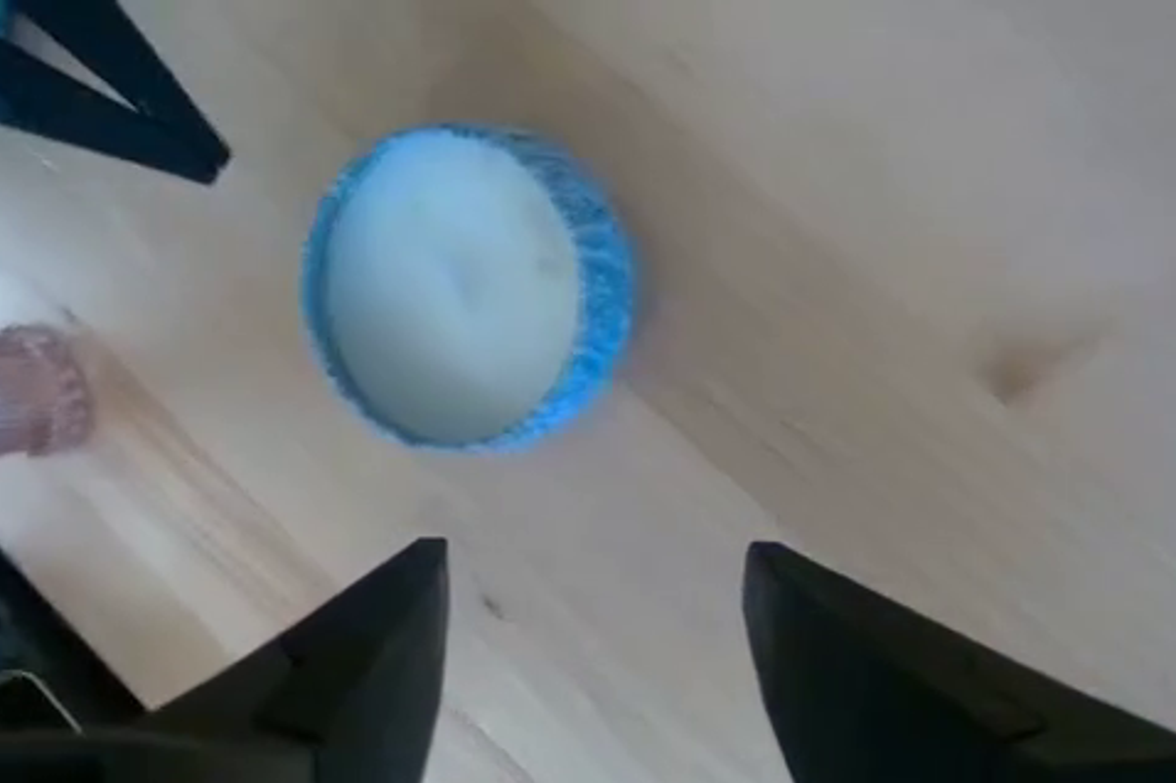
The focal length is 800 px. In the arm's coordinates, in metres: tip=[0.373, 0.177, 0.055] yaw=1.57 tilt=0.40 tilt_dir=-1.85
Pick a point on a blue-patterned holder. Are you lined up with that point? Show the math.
Blue-patterned holder: at (608, 267)
Where the gripper would land: (701, 455)
Gap right in the picture ~ -0.015 m
Gap up in the picture ~ 0.039 m
Picture right, in the arm's axes = (cos(yaw), sin(yaw)) = (cos(1.57), sin(1.57)) = (0.001, 1.000)
Picture up, in the arm's axes = (-sin(yaw), cos(yaw)) = (-1.000, 0.001)
Move = gap right * picture right + gap up * picture up = -0.015 * (0.001, 1.000) + 0.039 * (-1.000, 0.001) = (-0.039, -0.015) m
New position = tip + move = (0.373, 0.177) + (-0.039, -0.015) = (0.334, 0.162) m
Distance to move = sqrt((-0.039)**2 + (-0.015)**2) = 0.042 m
Lined up (within 0.02 m)? 0.042 >= 0.02, so no
